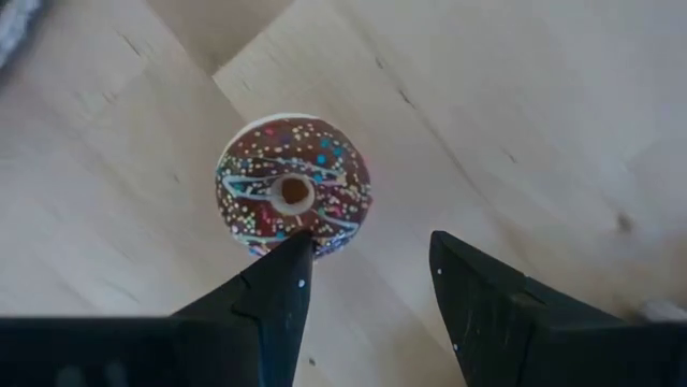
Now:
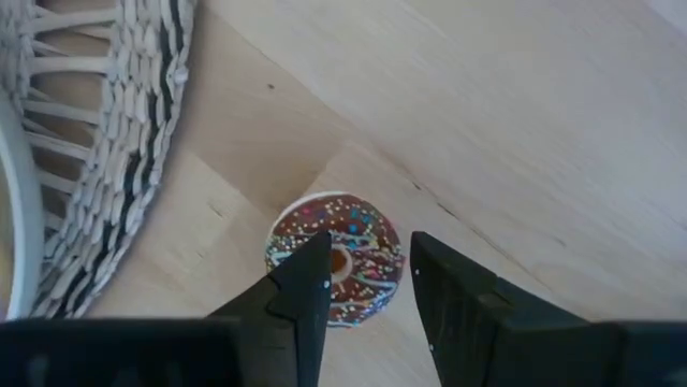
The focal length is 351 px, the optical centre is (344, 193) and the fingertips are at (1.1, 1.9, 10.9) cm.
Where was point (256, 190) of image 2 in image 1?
[187, 29]
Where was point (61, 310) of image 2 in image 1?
out of view
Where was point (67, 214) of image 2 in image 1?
out of view
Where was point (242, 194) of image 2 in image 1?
[170, 30]
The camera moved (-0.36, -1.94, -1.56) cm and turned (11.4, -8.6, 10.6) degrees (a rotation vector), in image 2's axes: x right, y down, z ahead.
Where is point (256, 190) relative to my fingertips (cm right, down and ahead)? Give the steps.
Match in image 1: (187, 29)
Lens distortion: small
With the camera's turn undone = (187, 29) rotated by (-11.4, 8.6, -10.6) degrees = (236, 137)
Parallax in y = 137 − 190 = -53 px
Pixels from centre = 137 − 193 = -56 px
Depth = (focal length × move down − pixels from centre × move ahead) / parallax = (351 × (-1.94) − (-56) × (-1.56)) / (-53) = (-680.94 − 87.36) / (-53) = -768.3 / (-53) = 14.5 cm
Right of the camera = (x − centre x) × depth / focal length = (256 − 344) × 14.5 / 351 = -3.6 cm
Down from the camera = (y − centre y) × depth / focal length = (190 − 193) × 14.5 / 351 = -0.1 cm
Offset = (right, down, depth) − fingertips = (-3.6, -0.1, 14.5) − (1.1, 1.9, 10.9) = (-4.7, -2.0, 3.6) cm
Would the fingertips close on that exact spot? no
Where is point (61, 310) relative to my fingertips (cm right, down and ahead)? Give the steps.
Match in image 1: out of view, so can't triangulate
Depth by eye ≈ 14.2 cm
Right of the camera ≈ -11.6 cm
Down from the camera ≈ 4.8 cm
Offset = (right, down, depth) − fingertips = (-11.6, 4.8, 14.2) − (1.1, 1.9, 10.9) = (-12.7, 2.9, 3.3) cm
Would the fingertips close on that exact spot? no
